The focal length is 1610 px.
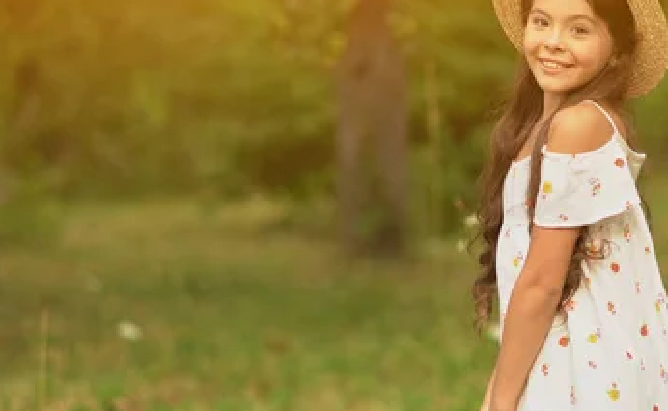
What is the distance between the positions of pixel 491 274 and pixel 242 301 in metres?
7.92

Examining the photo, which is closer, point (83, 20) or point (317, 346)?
point (317, 346)

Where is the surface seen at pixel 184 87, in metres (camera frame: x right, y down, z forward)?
(-2.34, -1.84, 25.34)

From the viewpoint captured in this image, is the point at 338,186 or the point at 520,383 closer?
the point at 520,383

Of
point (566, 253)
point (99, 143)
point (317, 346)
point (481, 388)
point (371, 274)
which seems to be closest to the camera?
point (566, 253)

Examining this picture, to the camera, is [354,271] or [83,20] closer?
[354,271]

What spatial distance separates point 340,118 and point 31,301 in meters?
3.26

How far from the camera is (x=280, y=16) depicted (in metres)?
9.52

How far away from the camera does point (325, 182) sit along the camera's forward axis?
17.9 metres

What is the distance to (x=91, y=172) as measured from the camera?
3052cm

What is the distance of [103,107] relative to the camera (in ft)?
77.8

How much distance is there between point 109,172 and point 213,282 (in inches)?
707

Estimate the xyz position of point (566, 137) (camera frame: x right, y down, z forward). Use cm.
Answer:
(50, -15, 347)

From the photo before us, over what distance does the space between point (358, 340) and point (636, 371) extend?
6.13m

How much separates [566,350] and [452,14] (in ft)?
40.2

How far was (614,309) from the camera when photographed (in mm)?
3549

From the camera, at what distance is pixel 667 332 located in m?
3.65

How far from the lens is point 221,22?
850 inches

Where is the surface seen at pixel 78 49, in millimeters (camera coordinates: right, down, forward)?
(-3218, -1970, 20494)

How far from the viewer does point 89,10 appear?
19608 mm

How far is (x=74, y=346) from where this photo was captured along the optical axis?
943 centimetres

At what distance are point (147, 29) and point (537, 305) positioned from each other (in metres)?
20.5

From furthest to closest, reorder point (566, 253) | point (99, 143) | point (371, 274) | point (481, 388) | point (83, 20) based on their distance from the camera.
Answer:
1. point (99, 143)
2. point (83, 20)
3. point (371, 274)
4. point (481, 388)
5. point (566, 253)
